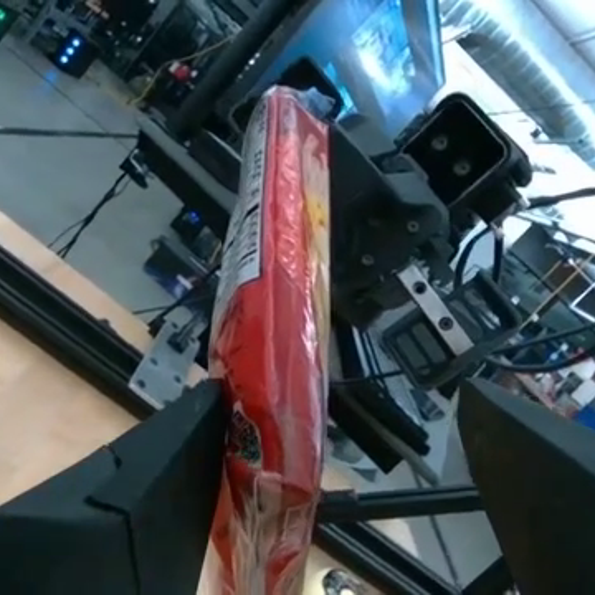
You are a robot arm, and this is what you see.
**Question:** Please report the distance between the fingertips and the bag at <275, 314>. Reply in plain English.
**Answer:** 2.2 centimeters away.

